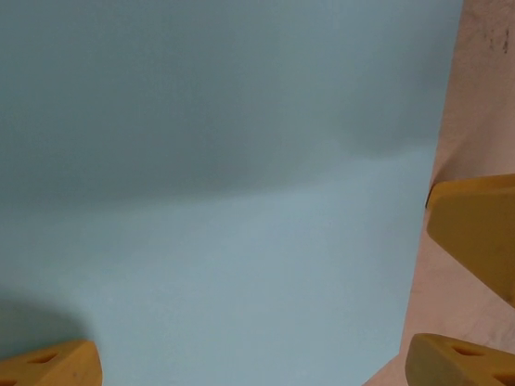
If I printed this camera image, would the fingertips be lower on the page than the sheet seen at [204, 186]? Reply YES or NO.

YES

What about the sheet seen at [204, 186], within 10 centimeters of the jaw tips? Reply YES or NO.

YES

